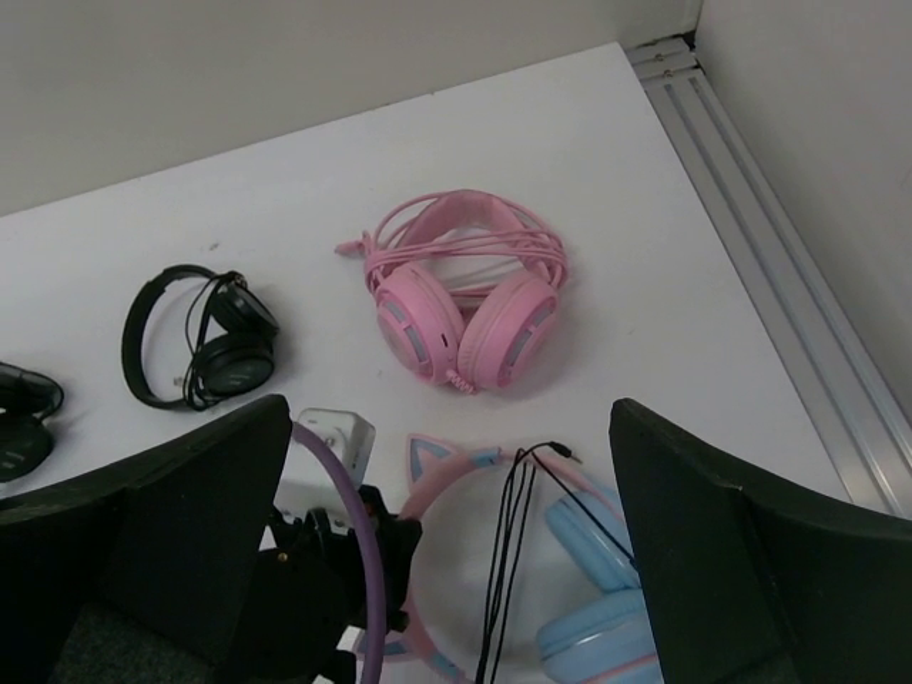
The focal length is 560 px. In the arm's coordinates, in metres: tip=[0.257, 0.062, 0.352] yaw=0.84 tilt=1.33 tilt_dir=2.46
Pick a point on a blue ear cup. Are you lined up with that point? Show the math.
Blue ear cup: pixel (603, 641)
Spot straight below the gripper: (544, 543)
Gap right in the image ≈ 0.038 m
Gap up in the image ≈ -0.067 m
Image right, in the arm's axes = (cos(yaw), sin(yaw)) = (cos(0.84), sin(0.84)) = (0.667, 0.745)
Image up, in the arm's axes = (-sin(yaw), cos(yaw)) = (-0.745, 0.667)
Move = gap right · image right + gap up · image up = 0.038 · (0.667, 0.745) + (-0.067) · (-0.745, 0.667) = (0.075, -0.016) m
Target = tip + move = (0.257, 0.062) + (0.075, -0.016) = (0.332, 0.046) m
Distance to move = √(0.075² + (-0.016)²) = 0.077 m
Lined up (within 0.02 m)? 0.077 ≥ 0.02, so no
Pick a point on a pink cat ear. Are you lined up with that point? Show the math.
Pink cat ear: pixel (425, 449)
Spot straight below the gripper: (544, 543)
Gap right in the image ≈ -0.092 m
Gap up in the image ≈ 0.073 m
Image right, in the arm's axes = (cos(yaw), sin(yaw)) = (cos(0.84), sin(0.84)) = (0.667, 0.745)
Image up, in the arm's axes = (-sin(yaw), cos(yaw)) = (-0.745, 0.667)
Move = gap right · image right + gap up · image up = -0.092 · (0.667, 0.745) + 0.073 · (-0.745, 0.667) = (-0.116, -0.020) m
Target = tip + move = (0.257, 0.062) + (-0.116, -0.020) = (0.141, 0.042) m
Distance to move = √((-0.116)² + (-0.020)²) = 0.118 m
Lined up (within 0.02 m)? 0.118 ≥ 0.02, so no
